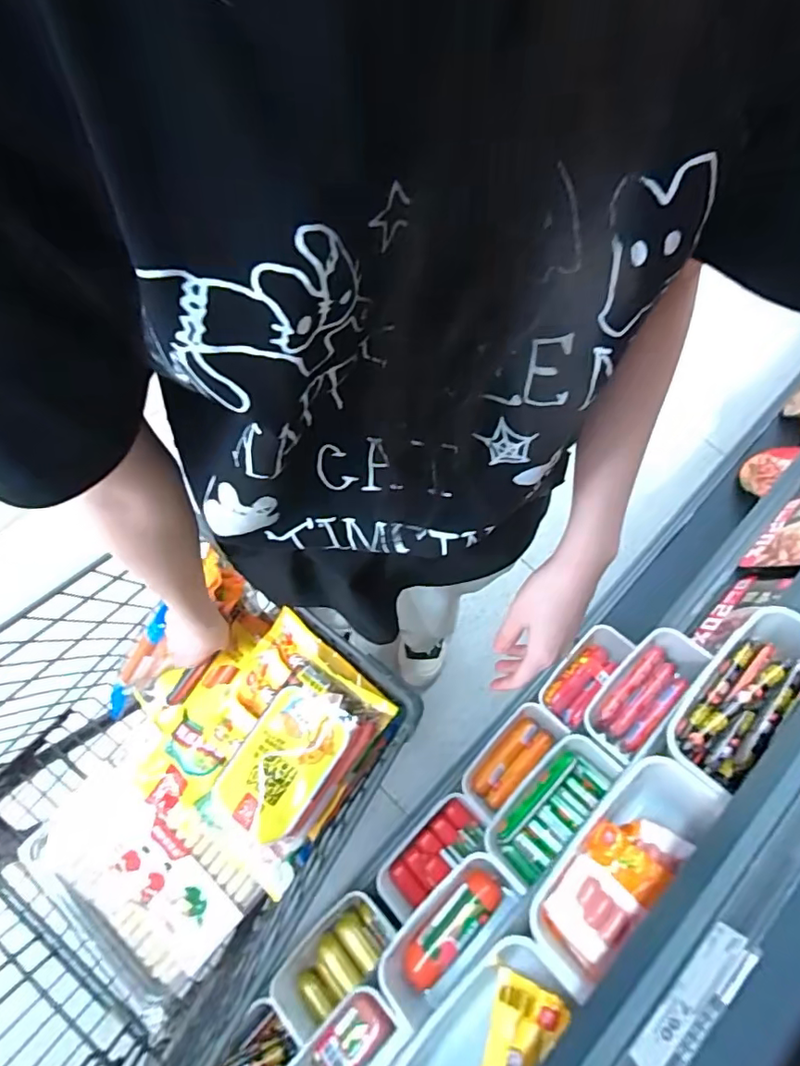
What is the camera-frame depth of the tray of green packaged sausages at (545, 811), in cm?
76.5
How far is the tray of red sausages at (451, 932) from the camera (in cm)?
71.4
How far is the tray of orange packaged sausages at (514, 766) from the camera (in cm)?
101.7
